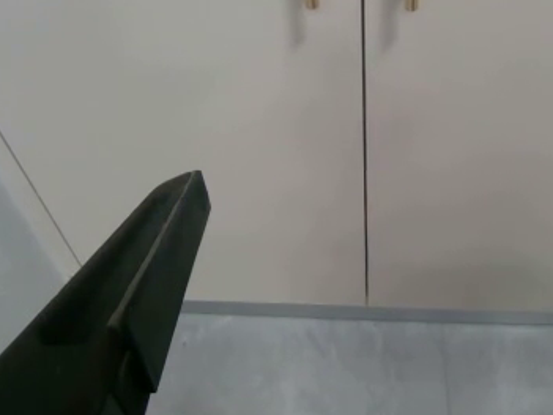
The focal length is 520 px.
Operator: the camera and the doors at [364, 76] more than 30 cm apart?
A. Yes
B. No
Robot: A.
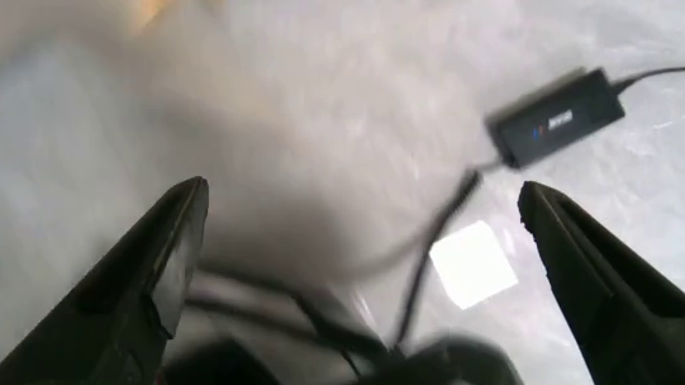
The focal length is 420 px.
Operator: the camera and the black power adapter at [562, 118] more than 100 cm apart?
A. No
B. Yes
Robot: A.
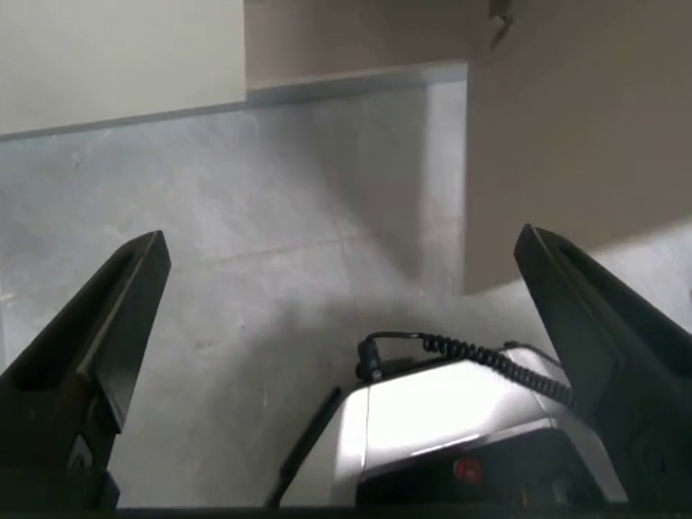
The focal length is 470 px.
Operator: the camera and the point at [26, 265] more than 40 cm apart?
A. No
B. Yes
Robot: B.
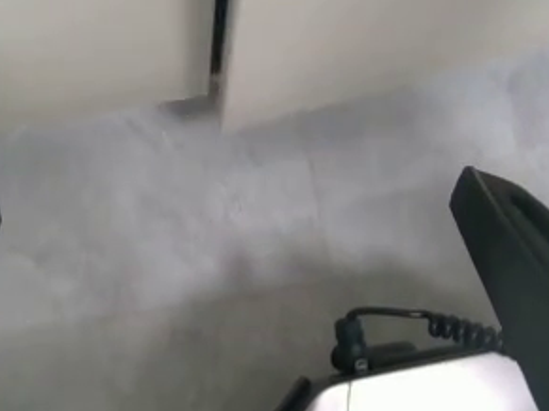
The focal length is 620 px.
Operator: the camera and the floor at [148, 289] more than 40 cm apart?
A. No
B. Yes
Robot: B.
